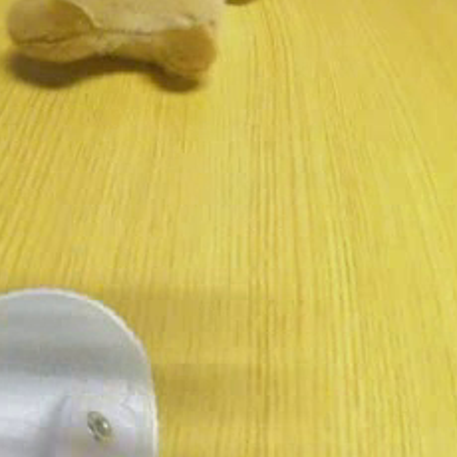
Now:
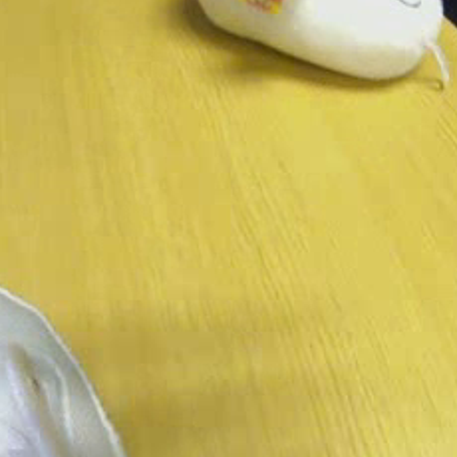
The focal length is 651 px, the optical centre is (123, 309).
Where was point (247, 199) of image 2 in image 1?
out of view
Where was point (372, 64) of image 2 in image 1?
out of view
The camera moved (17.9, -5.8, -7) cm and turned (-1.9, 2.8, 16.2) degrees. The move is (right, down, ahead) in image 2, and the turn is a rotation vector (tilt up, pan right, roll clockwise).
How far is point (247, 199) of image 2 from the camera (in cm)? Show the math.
Match in image 1: out of view, so can't triangulate
Estimated depth ≈ 34.8 cm
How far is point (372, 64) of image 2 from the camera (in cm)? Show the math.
Match in image 1: out of view, so can't triangulate
Estimated depth ≈ 36.3 cm
